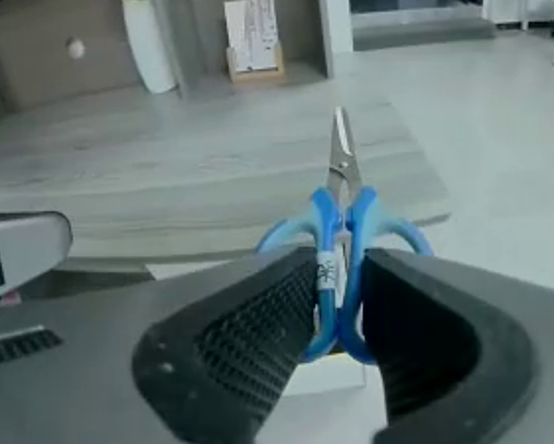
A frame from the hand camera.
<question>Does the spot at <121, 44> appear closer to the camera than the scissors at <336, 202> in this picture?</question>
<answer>No</answer>
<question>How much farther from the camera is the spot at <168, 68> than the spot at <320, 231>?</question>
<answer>36.9cm</answer>
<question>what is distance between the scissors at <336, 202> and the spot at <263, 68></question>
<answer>43.1cm</answer>
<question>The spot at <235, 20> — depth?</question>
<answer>44.3cm</answer>
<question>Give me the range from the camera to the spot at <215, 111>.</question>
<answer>42.7cm</answer>
